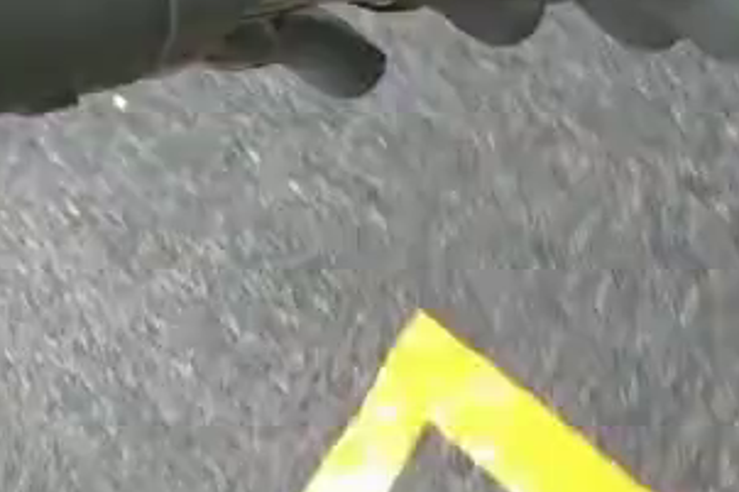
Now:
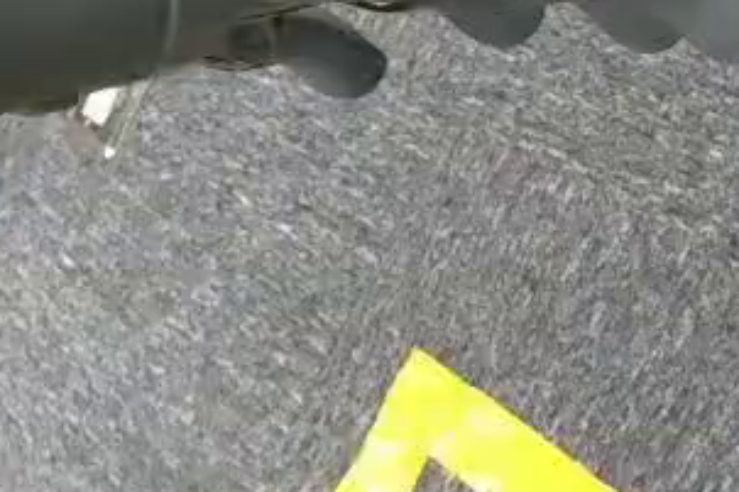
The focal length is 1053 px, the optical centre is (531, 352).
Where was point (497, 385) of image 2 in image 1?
[500, 352]
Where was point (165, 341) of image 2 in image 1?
[168, 294]
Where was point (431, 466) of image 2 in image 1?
[429, 430]
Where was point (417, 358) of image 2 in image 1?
[421, 322]
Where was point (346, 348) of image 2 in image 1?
[350, 310]
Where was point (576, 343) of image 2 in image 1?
[581, 314]
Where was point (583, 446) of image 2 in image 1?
[583, 417]
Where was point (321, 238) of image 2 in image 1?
[330, 198]
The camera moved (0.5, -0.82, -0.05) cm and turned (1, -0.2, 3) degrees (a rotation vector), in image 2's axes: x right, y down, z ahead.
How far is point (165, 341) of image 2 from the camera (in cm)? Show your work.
Same point in image 1: (168, 294)
Lens distortion: small
Without the rotation = (168, 294) rotated by (-1, 0.2, -3) degrees = (170, 331)
Parallax in y = 331 − 341 = -10 px
Pixels from centre = 331 − 352 = -21 px
Depth = (focal length × move down − pixels from centre × move ahead) ÷ parallax = (1053 × (-0.82) − (-21) × (-0.05)) ÷ (-10) = (-863.46 − 1.05) ÷ (-10) = -864.51 ÷ (-10) = 86.5 cm
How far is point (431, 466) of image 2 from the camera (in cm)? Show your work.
Same point in image 1: (429, 430)
Lens distortion: small
Without the rotation = (429, 430) rotated by (-1, 0.2, -3) degrees = (437, 454)
Parallax in y = 454 − 466 = -12 px
Pixels from centre = 454 − 352 = 102 px
Depth = (focal length × move down − pixels from centre × move ahead) ÷ parallax = (1053 × (-0.82) − 102 × (-0.05)) ÷ (-12) = (-863.46 − (-5.1)) ÷ (-12) = -858.36 ÷ (-12) = 71.5 cm
